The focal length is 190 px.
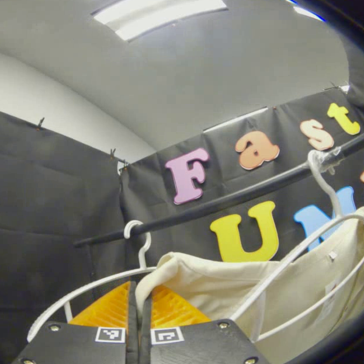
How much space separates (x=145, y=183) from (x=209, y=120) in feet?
6.881

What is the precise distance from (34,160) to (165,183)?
796 millimetres

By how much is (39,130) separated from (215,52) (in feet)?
7.352

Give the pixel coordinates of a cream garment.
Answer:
[290, 288]

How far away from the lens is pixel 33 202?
633 millimetres

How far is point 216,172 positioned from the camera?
1.077 metres

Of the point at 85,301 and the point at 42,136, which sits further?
the point at 42,136

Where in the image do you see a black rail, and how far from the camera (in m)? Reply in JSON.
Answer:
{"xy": [243, 192], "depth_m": 0.233}

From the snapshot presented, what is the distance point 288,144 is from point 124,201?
3.624 feet

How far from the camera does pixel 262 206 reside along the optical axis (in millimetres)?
839

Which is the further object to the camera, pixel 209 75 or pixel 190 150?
pixel 209 75

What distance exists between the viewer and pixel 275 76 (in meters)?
2.055

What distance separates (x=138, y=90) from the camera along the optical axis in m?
2.234

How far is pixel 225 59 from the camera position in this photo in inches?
75.17

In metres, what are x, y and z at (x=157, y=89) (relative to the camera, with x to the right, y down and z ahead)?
(-0.267, -1.441, 2.270)

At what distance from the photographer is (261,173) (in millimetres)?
945

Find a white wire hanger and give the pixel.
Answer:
(303, 247)

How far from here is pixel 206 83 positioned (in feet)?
7.366

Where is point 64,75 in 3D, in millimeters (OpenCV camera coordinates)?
(-1412, -1639, 1698)

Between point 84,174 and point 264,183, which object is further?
point 84,174
